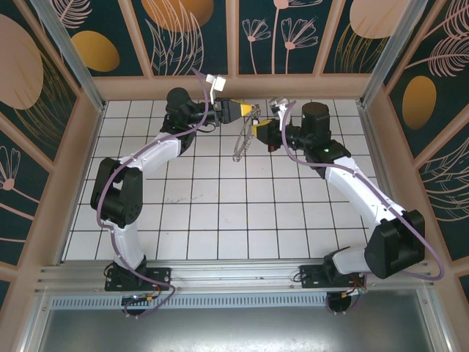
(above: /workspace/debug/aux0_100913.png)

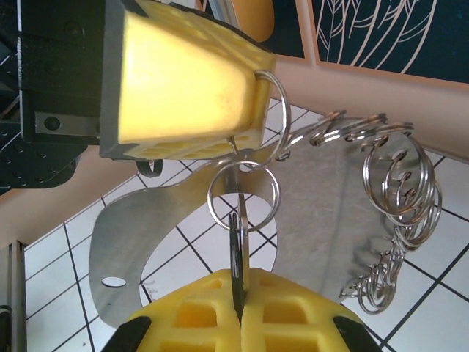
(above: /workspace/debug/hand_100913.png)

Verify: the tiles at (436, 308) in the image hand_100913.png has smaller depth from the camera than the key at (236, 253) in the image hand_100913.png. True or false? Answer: False.
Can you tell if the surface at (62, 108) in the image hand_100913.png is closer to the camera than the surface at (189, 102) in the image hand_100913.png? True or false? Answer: False.
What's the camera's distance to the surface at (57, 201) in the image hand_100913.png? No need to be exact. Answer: Approx. 699 mm.
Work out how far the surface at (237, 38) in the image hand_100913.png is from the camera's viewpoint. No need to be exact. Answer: Approx. 100 mm.
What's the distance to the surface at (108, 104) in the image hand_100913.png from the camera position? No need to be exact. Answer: Approx. 89 mm.
